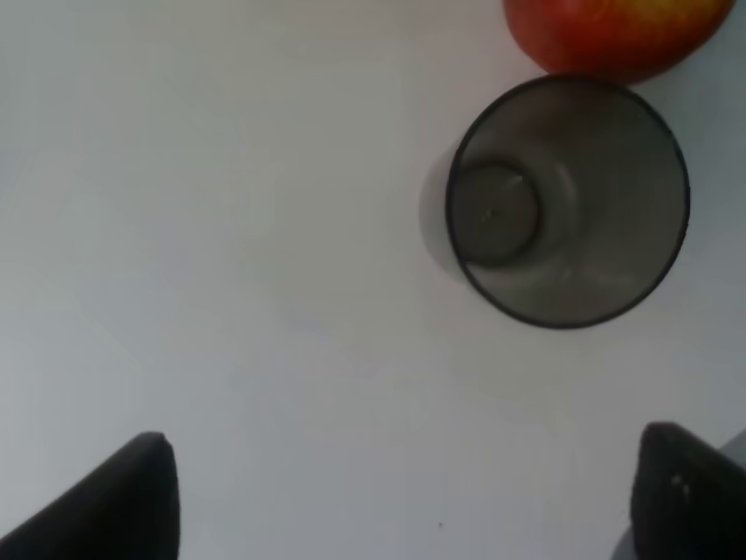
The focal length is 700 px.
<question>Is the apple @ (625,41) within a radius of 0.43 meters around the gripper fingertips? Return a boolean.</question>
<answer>True</answer>
